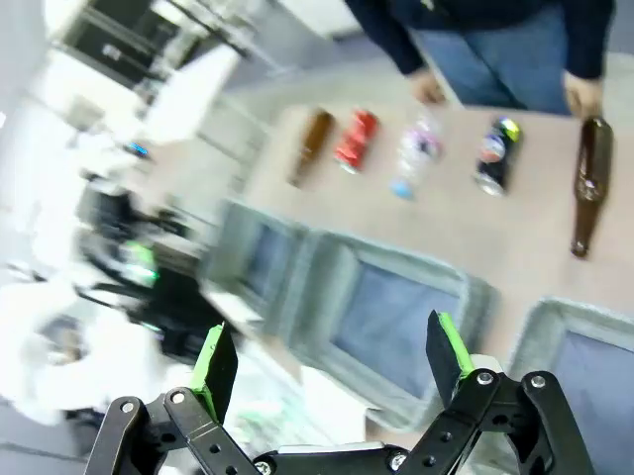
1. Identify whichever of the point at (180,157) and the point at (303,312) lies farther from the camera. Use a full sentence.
Comparing the point at (180,157) with the point at (303,312), the object at greater depth is the point at (180,157).
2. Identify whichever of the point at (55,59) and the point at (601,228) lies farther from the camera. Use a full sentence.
Comparing the point at (55,59) with the point at (601,228), the object at greater depth is the point at (55,59).
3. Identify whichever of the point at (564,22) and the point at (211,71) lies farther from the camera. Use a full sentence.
Comparing the point at (564,22) with the point at (211,71), the object at greater depth is the point at (211,71).
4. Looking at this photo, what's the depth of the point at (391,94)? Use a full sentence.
Looking through the camera, the point at (391,94) is about 2.0 m away.
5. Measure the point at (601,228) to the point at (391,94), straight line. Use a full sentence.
distance from the point at (601,228) to the point at (391,94) is roughly 1.9 m
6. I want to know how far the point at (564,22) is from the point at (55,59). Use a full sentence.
The estimated distance from the point at (55,59) to the point at (564,22) is 5.2 m.
